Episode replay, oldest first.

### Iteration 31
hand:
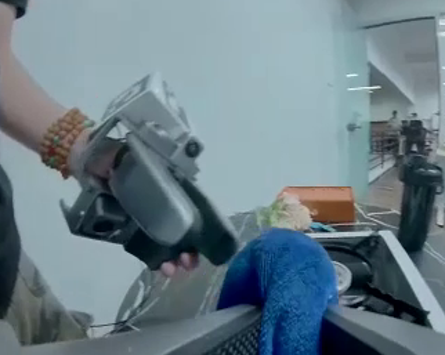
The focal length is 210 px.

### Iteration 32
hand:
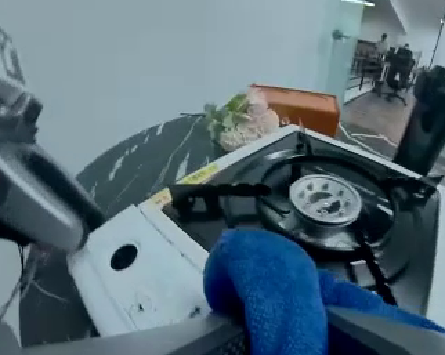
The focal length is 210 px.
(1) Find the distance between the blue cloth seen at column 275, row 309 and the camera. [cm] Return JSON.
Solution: {"estimate_cm": 6.9}
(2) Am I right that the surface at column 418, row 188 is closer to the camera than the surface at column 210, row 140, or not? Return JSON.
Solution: {"estimate": true}
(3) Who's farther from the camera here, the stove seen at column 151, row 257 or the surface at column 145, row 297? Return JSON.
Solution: {"estimate": "stove seen at column 151, row 257"}
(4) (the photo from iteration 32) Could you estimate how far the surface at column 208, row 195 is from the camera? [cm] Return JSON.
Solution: {"estimate_cm": 19.2}
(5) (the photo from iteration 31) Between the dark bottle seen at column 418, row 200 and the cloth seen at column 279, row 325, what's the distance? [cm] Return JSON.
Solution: {"estimate_cm": 43.3}
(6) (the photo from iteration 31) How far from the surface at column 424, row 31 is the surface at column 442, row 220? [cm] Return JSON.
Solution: {"estimate_cm": 248.6}
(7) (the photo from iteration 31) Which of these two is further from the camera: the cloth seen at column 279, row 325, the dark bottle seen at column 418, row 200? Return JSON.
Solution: {"estimate": "dark bottle"}
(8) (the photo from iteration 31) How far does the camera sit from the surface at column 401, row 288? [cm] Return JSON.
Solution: {"estimate_cm": 17.9}
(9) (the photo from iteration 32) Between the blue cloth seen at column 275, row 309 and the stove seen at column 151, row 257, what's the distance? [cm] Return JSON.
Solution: {"estimate_cm": 10.8}
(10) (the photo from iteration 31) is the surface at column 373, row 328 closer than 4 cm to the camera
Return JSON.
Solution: {"estimate": false}
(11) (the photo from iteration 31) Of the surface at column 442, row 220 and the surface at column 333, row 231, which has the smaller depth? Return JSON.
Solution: {"estimate": "surface at column 333, row 231"}
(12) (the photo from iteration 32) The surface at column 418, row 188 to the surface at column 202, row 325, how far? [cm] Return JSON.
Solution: {"estimate_cm": 23.9}
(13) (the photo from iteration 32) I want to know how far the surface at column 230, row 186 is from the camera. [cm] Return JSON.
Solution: {"estimate_cm": 19.2}
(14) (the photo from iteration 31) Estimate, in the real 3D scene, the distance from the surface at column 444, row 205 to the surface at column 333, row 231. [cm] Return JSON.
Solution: {"estimate_cm": 231.4}
